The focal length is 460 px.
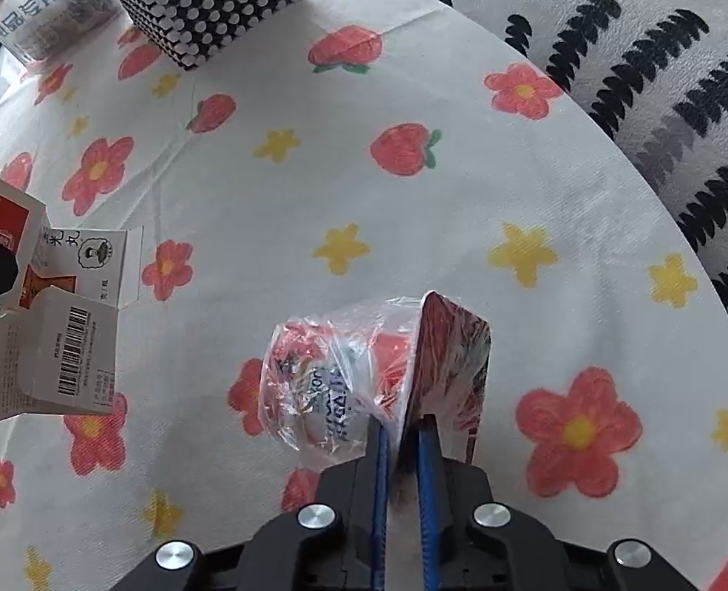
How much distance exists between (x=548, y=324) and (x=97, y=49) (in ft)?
1.562

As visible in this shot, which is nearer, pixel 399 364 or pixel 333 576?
pixel 333 576

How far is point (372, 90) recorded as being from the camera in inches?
9.71

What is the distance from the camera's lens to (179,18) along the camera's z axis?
0.827 ft

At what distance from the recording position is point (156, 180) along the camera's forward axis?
25.9cm

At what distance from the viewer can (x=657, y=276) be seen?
177 mm

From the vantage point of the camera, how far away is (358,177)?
22.6 centimetres

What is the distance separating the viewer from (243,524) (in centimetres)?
17.8

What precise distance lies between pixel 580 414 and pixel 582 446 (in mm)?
14

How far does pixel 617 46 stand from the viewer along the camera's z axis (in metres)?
0.226

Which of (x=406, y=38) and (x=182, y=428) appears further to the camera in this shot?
(x=406, y=38)

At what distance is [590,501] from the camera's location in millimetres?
153

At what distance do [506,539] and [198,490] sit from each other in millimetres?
166

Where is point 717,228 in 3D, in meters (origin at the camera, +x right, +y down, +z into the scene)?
(0.212, -0.044, 0.213)

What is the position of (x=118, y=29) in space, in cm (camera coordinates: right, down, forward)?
(-25.7, -27.3, 36.0)

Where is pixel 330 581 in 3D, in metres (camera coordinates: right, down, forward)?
(-0.006, 0.046, 0.063)

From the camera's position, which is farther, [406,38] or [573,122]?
[406,38]

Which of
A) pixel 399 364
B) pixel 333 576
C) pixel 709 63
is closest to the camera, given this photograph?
pixel 333 576

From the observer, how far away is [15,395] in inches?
5.75

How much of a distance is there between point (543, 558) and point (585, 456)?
120 millimetres

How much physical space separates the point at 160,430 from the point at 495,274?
0.176 m

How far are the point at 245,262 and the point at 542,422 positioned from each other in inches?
6.18

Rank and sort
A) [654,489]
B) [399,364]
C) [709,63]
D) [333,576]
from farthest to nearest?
1. [709,63]
2. [654,489]
3. [399,364]
4. [333,576]
